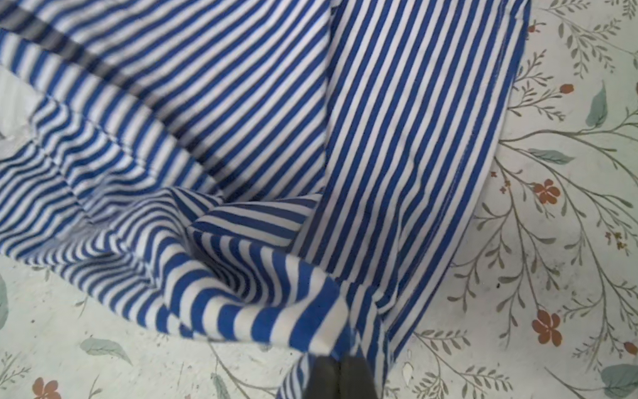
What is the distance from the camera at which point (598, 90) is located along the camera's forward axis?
0.886 feet

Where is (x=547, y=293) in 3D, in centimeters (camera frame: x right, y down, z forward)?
(14.0, 5.2, 25.8)

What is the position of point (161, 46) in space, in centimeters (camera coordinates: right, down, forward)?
(-10.2, -9.3, 26.9)

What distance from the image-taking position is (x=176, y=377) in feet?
0.855

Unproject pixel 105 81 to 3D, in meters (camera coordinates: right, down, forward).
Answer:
(-0.122, -0.064, 0.242)

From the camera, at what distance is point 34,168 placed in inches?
10.36

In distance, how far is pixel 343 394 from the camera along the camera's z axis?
0.084 meters

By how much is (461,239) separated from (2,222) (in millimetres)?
277

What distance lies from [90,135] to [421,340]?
8.92 inches

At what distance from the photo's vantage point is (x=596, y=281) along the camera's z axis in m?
0.258

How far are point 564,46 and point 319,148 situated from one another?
0.604 ft

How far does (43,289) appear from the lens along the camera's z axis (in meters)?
0.268

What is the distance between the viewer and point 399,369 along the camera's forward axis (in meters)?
0.257

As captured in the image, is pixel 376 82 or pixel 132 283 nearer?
pixel 132 283

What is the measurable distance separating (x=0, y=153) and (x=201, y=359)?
168 millimetres

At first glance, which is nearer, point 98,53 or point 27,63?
point 27,63

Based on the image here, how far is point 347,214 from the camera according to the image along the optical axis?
0.850ft

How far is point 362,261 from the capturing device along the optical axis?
0.841ft

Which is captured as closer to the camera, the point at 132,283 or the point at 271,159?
the point at 132,283

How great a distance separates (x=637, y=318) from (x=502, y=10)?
0.656 feet

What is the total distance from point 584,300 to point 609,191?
6.7 centimetres
